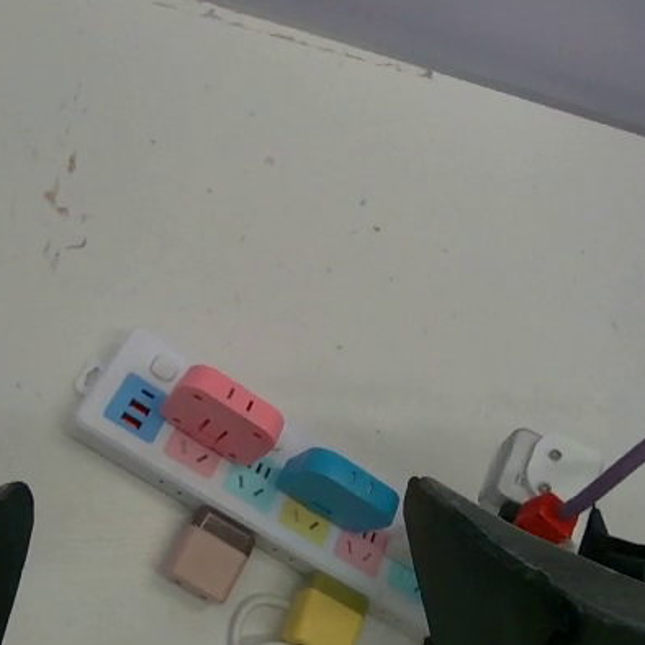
Trimming a strip off just one side edge, which side, right or left, would you crop to cut out the yellow plug seen at (326,616) but keep the pink plug seen at (208,406)? right
If every pixel's x is replaced by image width minus x, does the yellow plug seen at (326,616) then sit to the right or left of the pink plug seen at (208,406)? left
Scrolling through this picture from its lower end, which of the blue rectangular plug seen at (318,477) or the yellow plug seen at (326,616) do you come across first? the yellow plug
